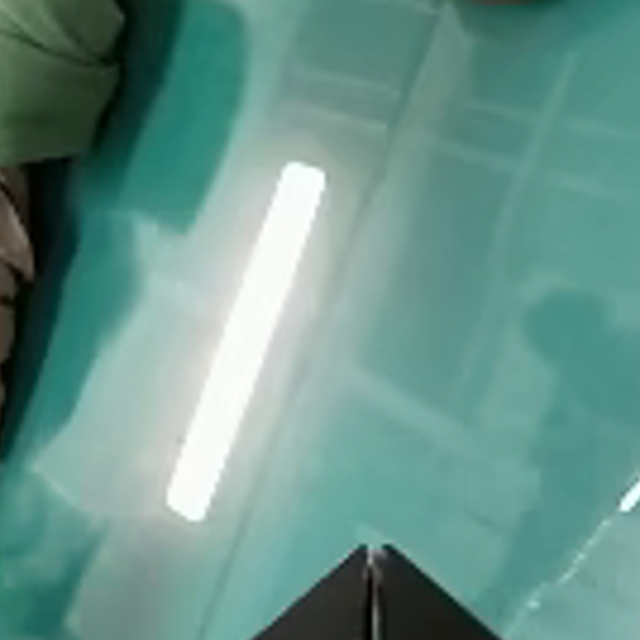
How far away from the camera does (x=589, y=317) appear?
0.395 meters

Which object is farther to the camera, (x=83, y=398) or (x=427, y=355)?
(x=83, y=398)

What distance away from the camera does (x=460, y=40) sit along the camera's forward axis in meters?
0.470

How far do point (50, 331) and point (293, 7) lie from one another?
24.0cm

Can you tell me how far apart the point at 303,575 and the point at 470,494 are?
0.094m

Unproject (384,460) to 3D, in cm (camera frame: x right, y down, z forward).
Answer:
(2.7, 5.8, 44.8)

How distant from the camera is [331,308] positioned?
1.606ft

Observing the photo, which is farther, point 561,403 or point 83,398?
point 83,398

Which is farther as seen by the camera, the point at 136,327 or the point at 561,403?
the point at 136,327

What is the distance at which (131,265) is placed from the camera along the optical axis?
1.995ft

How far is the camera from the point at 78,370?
0.622 metres

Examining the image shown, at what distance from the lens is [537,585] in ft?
1.265

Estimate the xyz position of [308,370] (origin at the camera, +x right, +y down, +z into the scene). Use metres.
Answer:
(-0.005, 0.023, 0.492)

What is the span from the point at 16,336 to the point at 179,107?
182 mm

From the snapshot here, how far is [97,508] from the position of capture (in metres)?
0.581

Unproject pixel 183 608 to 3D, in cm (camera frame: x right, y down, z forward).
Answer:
(-6.5, 13.9, 51.5)

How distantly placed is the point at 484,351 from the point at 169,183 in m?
0.241

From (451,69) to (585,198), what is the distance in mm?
96

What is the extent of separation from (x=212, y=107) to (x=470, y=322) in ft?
0.726

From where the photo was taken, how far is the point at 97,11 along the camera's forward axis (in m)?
0.617

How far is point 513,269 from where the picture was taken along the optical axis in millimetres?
425
